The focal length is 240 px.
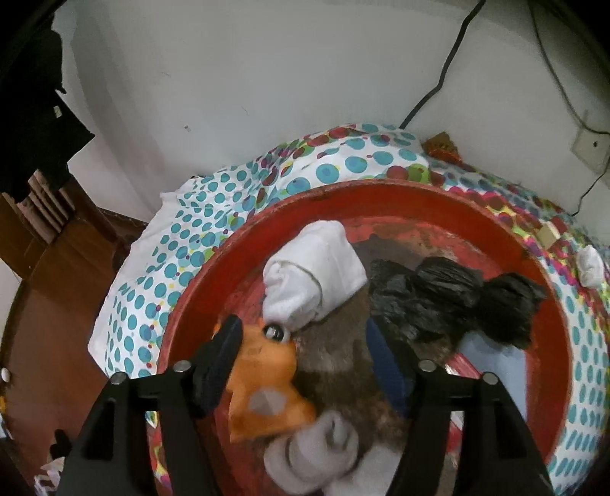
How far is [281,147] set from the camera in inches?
15.28

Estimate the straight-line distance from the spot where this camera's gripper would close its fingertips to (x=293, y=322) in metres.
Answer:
0.008

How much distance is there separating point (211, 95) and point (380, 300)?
458mm

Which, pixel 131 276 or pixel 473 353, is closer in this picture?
pixel 473 353

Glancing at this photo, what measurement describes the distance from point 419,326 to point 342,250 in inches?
2.99

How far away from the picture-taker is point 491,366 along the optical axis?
0.109 m

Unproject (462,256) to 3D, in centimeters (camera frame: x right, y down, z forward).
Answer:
(15.5, -0.2, 19.3)

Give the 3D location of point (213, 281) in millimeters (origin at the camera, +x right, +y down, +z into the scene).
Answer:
(-67, 17, 165)

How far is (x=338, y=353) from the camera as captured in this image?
15.8 centimetres

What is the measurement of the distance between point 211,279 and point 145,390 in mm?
108

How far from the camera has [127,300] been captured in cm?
30.8

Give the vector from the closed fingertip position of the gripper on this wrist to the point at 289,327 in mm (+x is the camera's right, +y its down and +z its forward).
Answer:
(-9, 6, 5)

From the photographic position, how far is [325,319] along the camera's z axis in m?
0.173

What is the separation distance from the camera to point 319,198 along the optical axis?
0.199 metres

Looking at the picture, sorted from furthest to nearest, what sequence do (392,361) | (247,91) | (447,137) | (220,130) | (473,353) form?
(220,130) → (247,91) → (447,137) → (473,353) → (392,361)

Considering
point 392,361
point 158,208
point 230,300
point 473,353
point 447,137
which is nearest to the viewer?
point 392,361

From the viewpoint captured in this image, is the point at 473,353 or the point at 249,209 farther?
the point at 249,209

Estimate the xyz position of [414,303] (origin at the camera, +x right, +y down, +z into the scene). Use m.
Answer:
(0.081, 0.033, 0.156)

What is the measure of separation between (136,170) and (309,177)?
0.774 meters

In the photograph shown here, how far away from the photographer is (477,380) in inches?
2.41

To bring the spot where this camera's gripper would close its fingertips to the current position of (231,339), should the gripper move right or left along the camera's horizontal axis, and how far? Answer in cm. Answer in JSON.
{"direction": "left", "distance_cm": 3.2}

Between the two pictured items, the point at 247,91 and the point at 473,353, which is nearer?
the point at 473,353

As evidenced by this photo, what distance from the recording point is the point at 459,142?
0.268 metres

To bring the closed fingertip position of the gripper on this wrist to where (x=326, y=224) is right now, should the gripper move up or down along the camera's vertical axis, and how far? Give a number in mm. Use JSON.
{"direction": "up", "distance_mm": 59}

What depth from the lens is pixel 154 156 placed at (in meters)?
0.552

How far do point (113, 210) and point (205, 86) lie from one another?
49.35 inches

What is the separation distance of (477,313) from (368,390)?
0.090m
